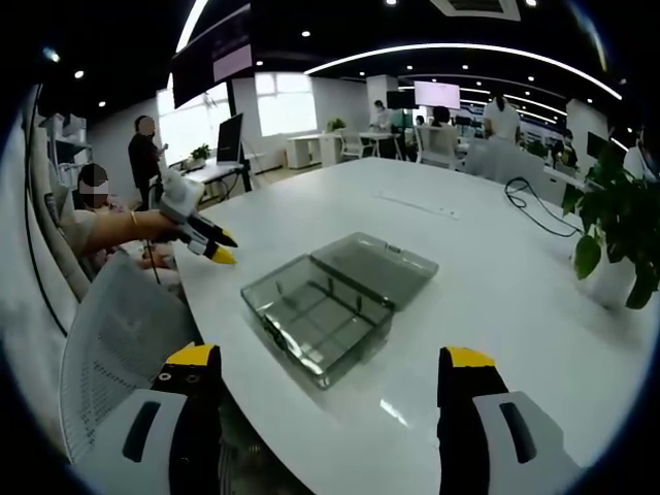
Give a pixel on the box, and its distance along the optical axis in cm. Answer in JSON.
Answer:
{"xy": [321, 309], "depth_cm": 28.5}

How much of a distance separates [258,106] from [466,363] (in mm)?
5435

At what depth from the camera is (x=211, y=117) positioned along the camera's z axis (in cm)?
340.1

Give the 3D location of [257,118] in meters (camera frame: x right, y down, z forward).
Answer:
(-1.666, -3.040, 4.074)

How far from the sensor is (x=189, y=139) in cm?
331.9

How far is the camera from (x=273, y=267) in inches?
14.79

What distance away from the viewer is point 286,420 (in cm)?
16.2

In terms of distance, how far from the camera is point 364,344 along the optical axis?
199mm

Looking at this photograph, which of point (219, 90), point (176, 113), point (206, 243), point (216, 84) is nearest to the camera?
point (206, 243)

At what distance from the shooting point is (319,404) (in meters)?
0.176

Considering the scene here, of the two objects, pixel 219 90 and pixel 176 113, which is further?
pixel 219 90

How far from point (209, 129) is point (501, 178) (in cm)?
483.3

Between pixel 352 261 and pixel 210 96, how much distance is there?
504.4 centimetres

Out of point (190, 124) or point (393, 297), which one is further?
point (190, 124)

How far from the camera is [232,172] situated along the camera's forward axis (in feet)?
2.651

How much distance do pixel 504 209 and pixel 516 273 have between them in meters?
0.353

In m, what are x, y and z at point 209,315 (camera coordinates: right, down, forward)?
(-0.185, 0.096, 0.287)

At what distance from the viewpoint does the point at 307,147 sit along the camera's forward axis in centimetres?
442.9
